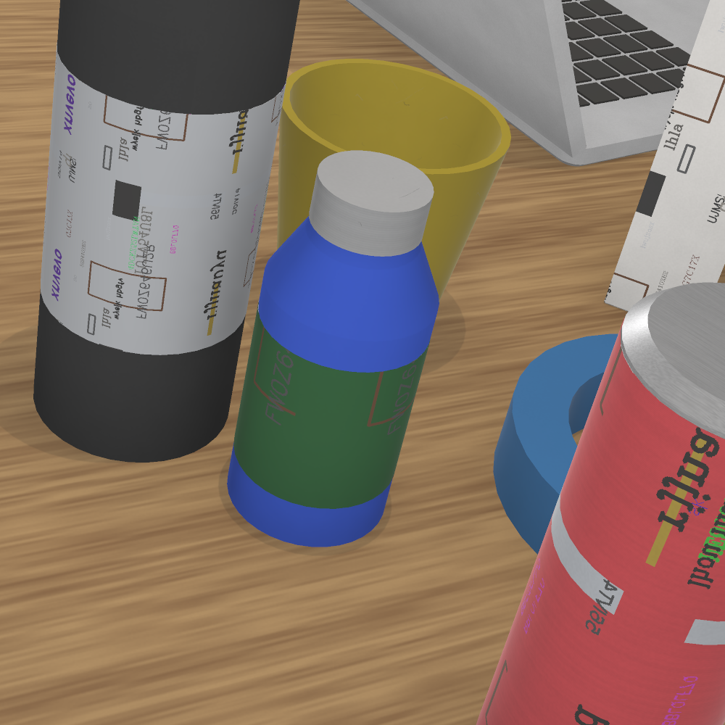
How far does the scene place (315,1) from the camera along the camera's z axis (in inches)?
28.16

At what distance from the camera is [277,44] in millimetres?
359

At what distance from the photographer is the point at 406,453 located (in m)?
0.449

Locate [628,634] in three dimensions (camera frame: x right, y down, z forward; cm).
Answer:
(5.5, 5.6, 29.7)

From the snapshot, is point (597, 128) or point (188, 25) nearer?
point (188, 25)

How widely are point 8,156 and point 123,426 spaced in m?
0.175

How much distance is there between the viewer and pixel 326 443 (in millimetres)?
385

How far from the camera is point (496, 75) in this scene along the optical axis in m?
0.629

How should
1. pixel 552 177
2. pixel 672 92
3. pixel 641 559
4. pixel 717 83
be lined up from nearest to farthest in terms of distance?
pixel 641 559, pixel 717 83, pixel 552 177, pixel 672 92

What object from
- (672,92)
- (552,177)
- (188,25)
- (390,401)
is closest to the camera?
(188,25)

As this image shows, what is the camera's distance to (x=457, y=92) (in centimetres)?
47.7

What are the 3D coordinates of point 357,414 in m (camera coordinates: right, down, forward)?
(-0.001, 0.014, 0.380)

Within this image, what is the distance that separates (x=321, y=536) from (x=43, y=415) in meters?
0.092

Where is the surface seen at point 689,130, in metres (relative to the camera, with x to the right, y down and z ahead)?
(0.112, -0.079, 0.494)

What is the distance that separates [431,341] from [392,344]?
0.132 m

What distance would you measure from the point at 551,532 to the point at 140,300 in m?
0.136

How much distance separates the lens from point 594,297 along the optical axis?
0.543 m

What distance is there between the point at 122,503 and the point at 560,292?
0.206 m

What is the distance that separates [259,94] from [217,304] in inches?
2.52

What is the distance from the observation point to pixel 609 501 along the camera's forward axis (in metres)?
0.288

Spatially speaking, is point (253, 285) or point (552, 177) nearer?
point (253, 285)

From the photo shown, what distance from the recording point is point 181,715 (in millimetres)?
352
